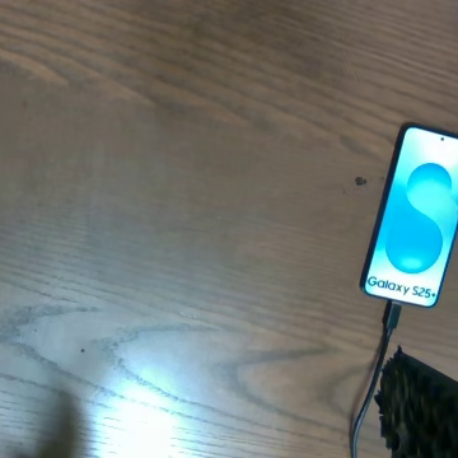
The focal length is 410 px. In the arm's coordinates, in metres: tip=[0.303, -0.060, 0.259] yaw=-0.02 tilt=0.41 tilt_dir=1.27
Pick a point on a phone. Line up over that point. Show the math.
Phone: pixel (435, 158)
Going straight down, the gripper lands at: (144, 248)
Error right in the picture ≈ 0.262 m
Error up in the picture ≈ 0.083 m
Picture right, in the arm's axes = (cos(yaw), sin(yaw)) = (cos(-0.02), sin(-0.02)) = (1.000, -0.020)
Picture up, in the arm's axes = (-sin(yaw), cos(yaw)) = (0.020, 1.000)
Move = error right * picture right + error up * picture up = 0.262 * (1.000, -0.020) + 0.083 * (0.020, 1.000) = (0.264, 0.078) m
Goal = tip + move = (0.303, -0.060) + (0.264, 0.078) = (0.567, 0.018) m
Length of the move = sqrt(0.264^2 + 0.078^2) = 0.275 m
Already lined up (within 0.02 m)? 0.275 >= 0.02, so no
